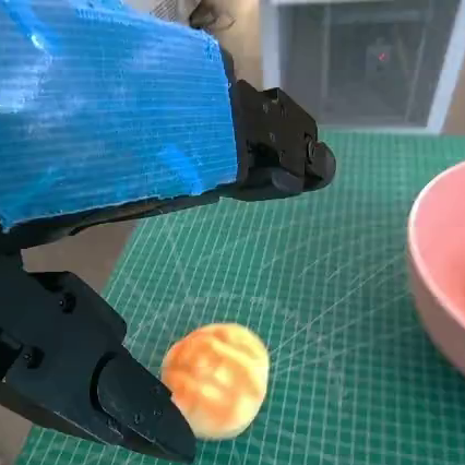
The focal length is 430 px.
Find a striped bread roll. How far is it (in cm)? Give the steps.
Location: (216, 368)
Endpoints: (192, 332), (250, 421)
Apparent size = sqrt((250 - 192)^2 + (421 - 332)^2) = 106 px
Physical size: about 7.2 cm
Depth = focal length * physical size / apparent size = 430 * 7.2 / 106 = 29.2 cm
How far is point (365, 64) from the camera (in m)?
1.476
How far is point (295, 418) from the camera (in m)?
0.297
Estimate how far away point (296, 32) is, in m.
1.485
